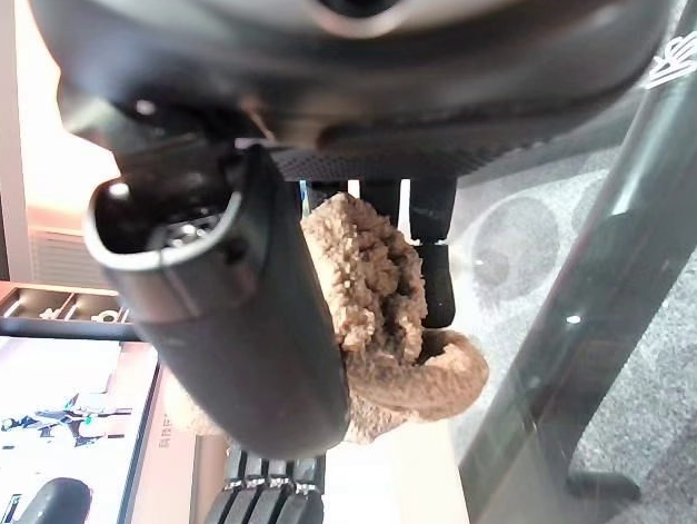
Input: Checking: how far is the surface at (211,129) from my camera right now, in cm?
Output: Around 5.2 centimeters.
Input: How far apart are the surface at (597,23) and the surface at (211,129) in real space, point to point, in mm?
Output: Around 56 millimeters.
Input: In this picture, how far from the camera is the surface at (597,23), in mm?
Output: Around 45 millimeters.
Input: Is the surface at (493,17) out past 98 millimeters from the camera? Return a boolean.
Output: False
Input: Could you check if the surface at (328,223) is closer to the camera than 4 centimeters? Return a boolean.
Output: False
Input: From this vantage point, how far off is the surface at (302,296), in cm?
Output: Around 6.4 centimeters.
